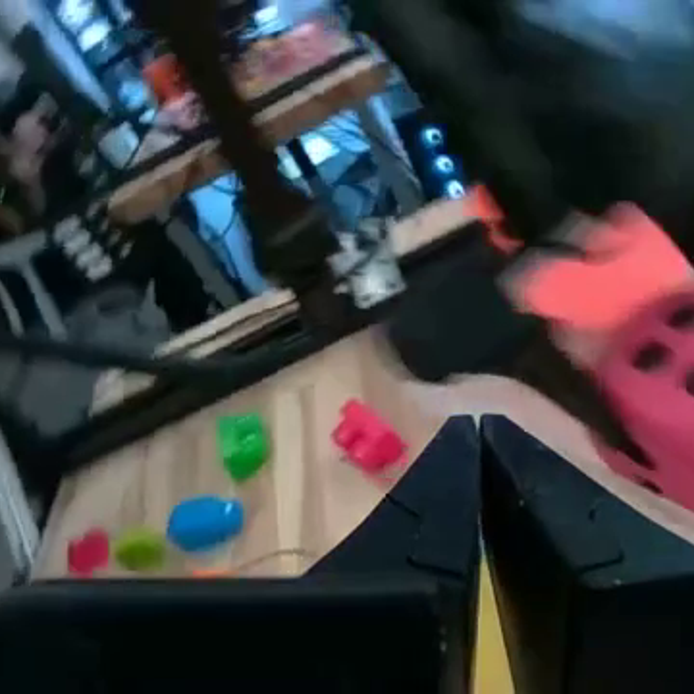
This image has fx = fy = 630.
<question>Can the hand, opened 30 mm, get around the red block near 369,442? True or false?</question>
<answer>False.</answer>
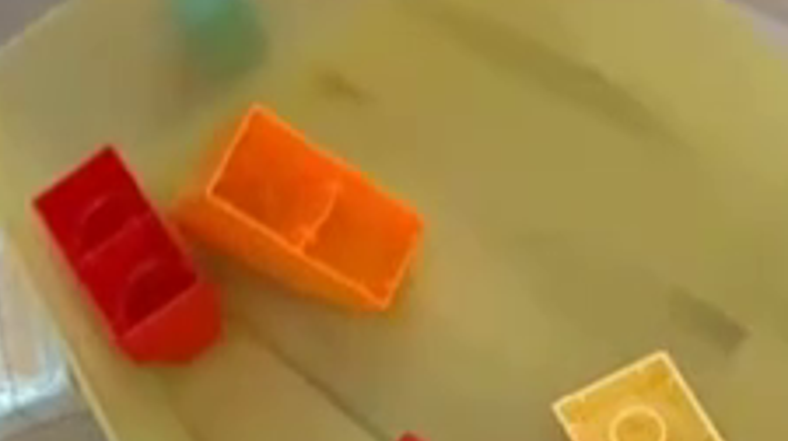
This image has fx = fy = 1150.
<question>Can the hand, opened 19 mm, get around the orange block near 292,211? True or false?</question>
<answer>False.</answer>
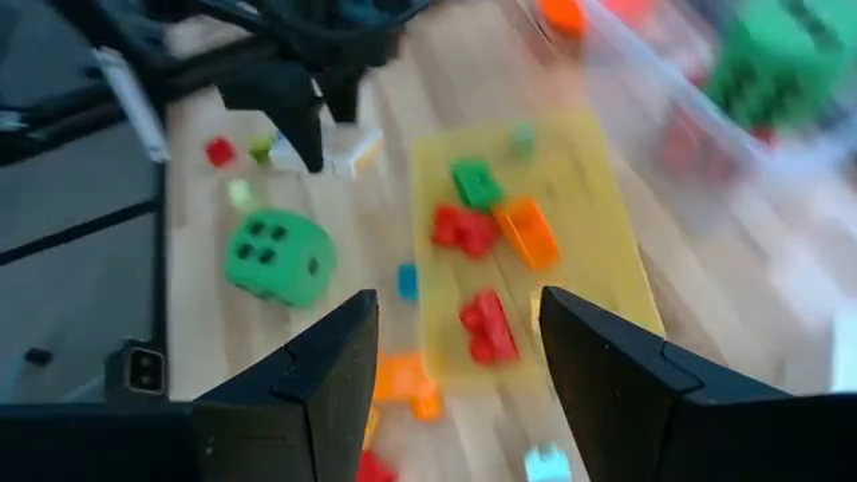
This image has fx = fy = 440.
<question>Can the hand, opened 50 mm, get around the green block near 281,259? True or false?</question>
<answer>False.</answer>
